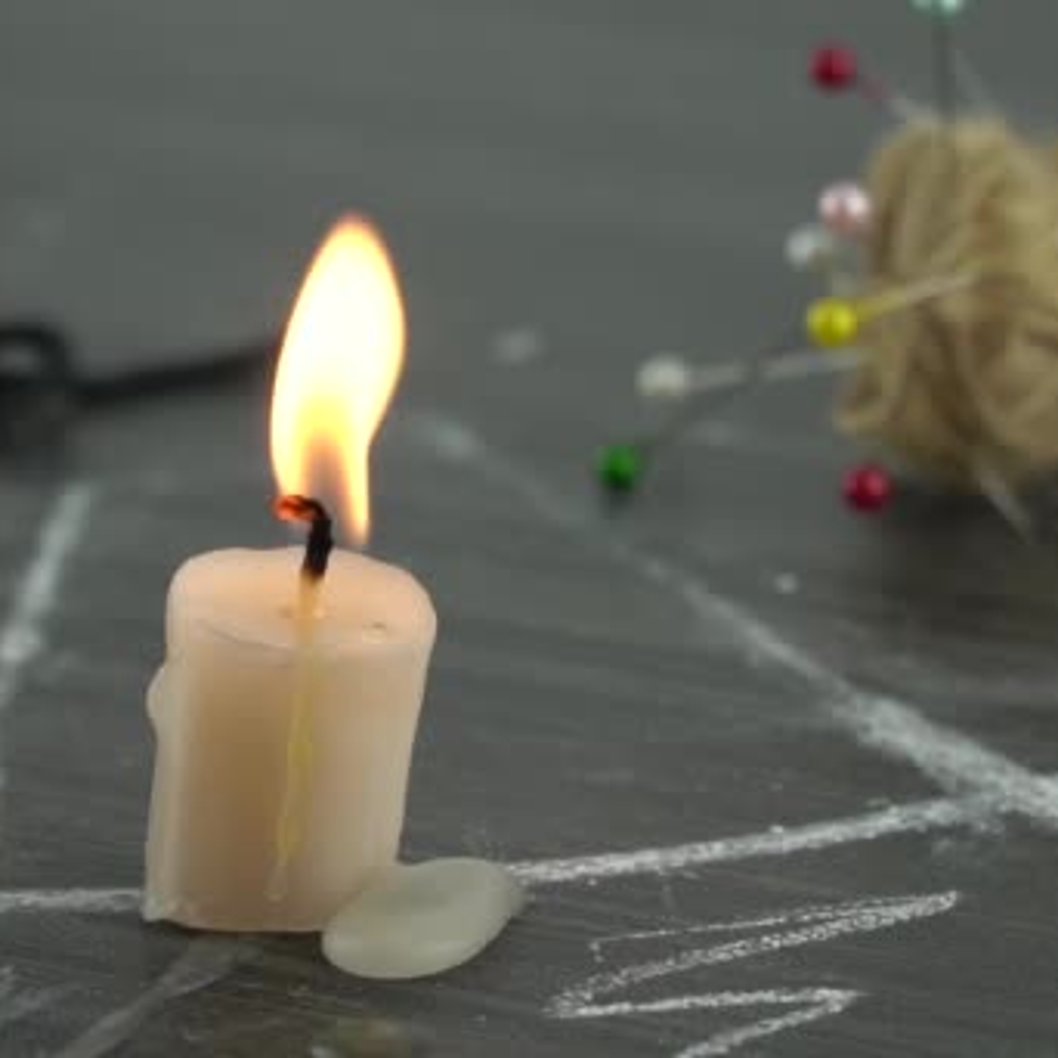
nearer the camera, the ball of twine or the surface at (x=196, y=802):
the surface at (x=196, y=802)
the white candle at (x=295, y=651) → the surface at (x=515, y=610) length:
3.1 inches
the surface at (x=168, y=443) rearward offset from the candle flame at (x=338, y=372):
4.1 inches
